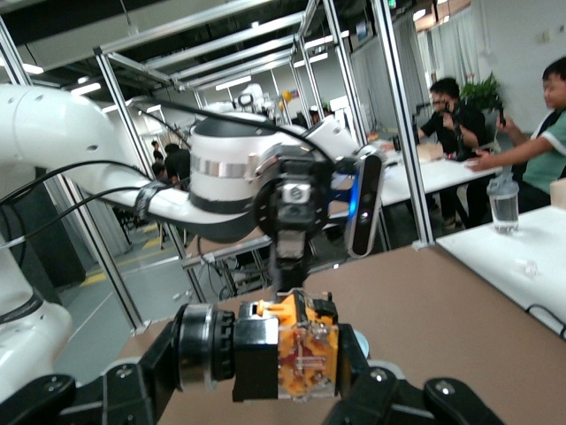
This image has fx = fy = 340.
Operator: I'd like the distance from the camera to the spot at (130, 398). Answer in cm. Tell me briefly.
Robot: In camera coordinates, the spot at (130, 398) has a depth of 10.0cm.
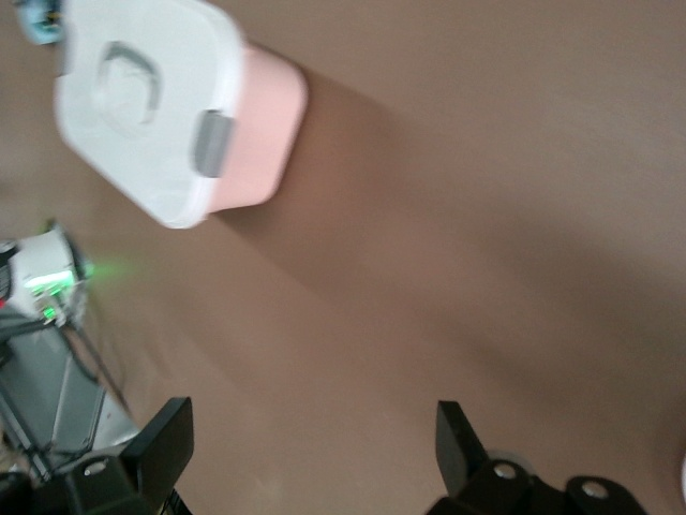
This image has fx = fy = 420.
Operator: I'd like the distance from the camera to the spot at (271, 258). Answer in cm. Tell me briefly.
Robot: In camera coordinates, the spot at (271, 258) has a depth of 60.0cm.
